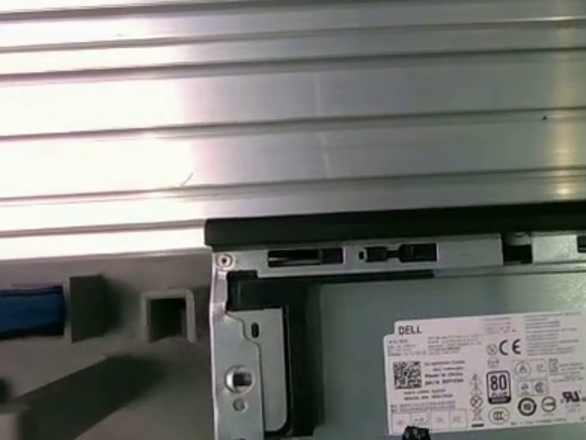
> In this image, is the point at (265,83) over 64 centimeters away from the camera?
Nope.
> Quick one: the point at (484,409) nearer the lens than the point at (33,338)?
Yep.
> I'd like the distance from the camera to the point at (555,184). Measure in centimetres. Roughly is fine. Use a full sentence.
The distance between the camera and the point at (555,184) comes out to 37 centimeters.
